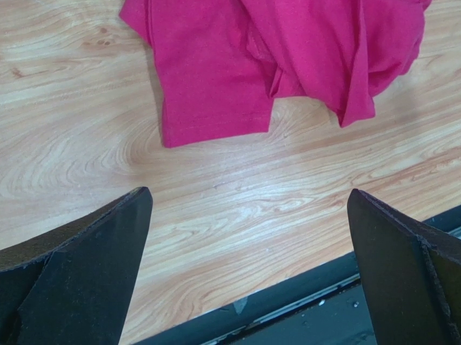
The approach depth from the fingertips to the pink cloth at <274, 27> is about 20 centimeters.
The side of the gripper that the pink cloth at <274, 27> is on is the right.
